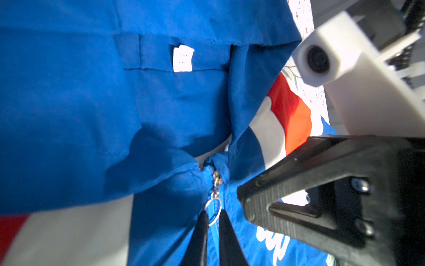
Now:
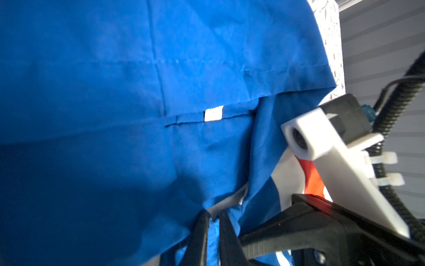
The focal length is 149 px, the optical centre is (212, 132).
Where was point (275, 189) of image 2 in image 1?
[256, 141]
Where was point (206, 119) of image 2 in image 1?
[175, 69]
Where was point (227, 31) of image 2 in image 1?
out of view
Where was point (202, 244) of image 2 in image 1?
on the gripper
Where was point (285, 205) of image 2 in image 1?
[266, 157]
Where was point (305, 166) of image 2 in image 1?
[282, 121]
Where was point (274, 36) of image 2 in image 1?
out of view
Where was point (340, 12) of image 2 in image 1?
out of view
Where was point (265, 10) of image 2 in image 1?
out of view
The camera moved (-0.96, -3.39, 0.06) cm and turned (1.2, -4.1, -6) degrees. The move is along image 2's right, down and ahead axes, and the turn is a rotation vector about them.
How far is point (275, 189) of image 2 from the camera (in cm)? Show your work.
In image 1: (256, 141)
Lens distortion: small
Without the rotation = (256, 141) rotated by (-1.2, 4.1, 6) degrees = (267, 150)
Shift in y = 150 − 189 = -39 px
Pixels from centre = 150 − 132 = 18 px
Depth = (focal length × move down − pixels from centre × move ahead) ÷ shift = (149 × (-3.39) − 18 × 0.06) ÷ (-39) = (-505.11 − 1.08) ÷ (-39) = -506.19 ÷ (-39) = 13.0 cm
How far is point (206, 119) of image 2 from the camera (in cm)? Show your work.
In image 1: (175, 69)
Lens distortion: small
Without the rotation = (175, 69) rotated by (-1.2, 4.1, 6) degrees = (193, 71)
Shift in y = 71 − 119 = -48 px
Pixels from centre = 71 − 132 = -61 px
Depth = (focal length × move down − pixels from centre × move ahead) ÷ shift = (149 × (-3.39) − (-61) × 0.06) ÷ (-48) = (-505.11 − (-3.66)) ÷ (-48) = -501.45 ÷ (-48) = 10.4 cm
